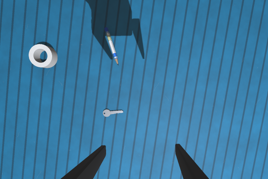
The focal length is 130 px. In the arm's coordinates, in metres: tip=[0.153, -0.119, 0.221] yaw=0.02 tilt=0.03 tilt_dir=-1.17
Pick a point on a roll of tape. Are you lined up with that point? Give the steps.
Roll of tape: pixel (37, 54)
Where the gripper would land: (146, 105)
Offset right in the image ~ -0.257 m
Offset up in the image ~ 0.131 m
Image right, in the arm's axes = (cos(yaw), sin(yaw)) = (cos(0.02), sin(0.02)) = (1.000, 0.020)
Image up, in the arm's axes = (-sin(yaw), cos(yaw)) = (-0.020, 1.000)
Move = offset right * image right + offset up * image up = -0.257 * (1.000, 0.020) + 0.131 * (-0.020, 1.000) = (-0.260, 0.126) m
Goal = tip + move = (0.153, -0.119) + (-0.260, 0.126) = (-0.107, 0.007) m
Length of the move = sqrt((-0.260)**2 + 0.126**2) = 0.289 m
Lined up (within 0.02 m)? 0.289 >= 0.02, so no
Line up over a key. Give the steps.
Key: pixel (110, 112)
Where the gripper would land: (146, 105)
Offset right in the image ~ -0.092 m
Offset up in the image ~ -0.016 m
Image right, in the arm's axes = (cos(yaw), sin(yaw)) = (cos(0.02), sin(0.02)) = (1.000, 0.020)
Image up, in the arm's axes = (-sin(yaw), cos(yaw)) = (-0.020, 1.000)
Move = offset right * image right + offset up * image up = -0.092 * (1.000, 0.020) + (-0.016) * (-0.020, 1.000) = (-0.092, -0.018) m
Goal = tip + move = (0.153, -0.119) + (-0.092, -0.018) = (0.061, -0.137) m
Length of the move = sqrt((-0.092)**2 + (-0.018)**2) = 0.094 m
Lined up before moving (within 0.02 m)? 0.094 >= 0.02, so no
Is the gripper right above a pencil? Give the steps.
Pencil: pixel (111, 44)
Where the gripper would land: (146, 105)
Offset right in the image ~ -0.080 m
Offset up in the image ~ 0.152 m
Image right, in the arm's axes = (cos(yaw), sin(yaw)) = (cos(0.02), sin(0.02)) = (1.000, 0.020)
Image up, in the arm's axes = (-sin(yaw), cos(yaw)) = (-0.020, 1.000)
Move = offset right * image right + offset up * image up = -0.080 * (1.000, 0.020) + 0.152 * (-0.020, 1.000) = (-0.083, 0.150) m
Goal = tip + move = (0.153, -0.119) + (-0.083, 0.150) = (0.070, 0.031) m
Length of the move = sqrt((-0.083)**2 + 0.150**2) = 0.171 m
Lined up (within 0.02 m)? 0.171 >= 0.02, so no
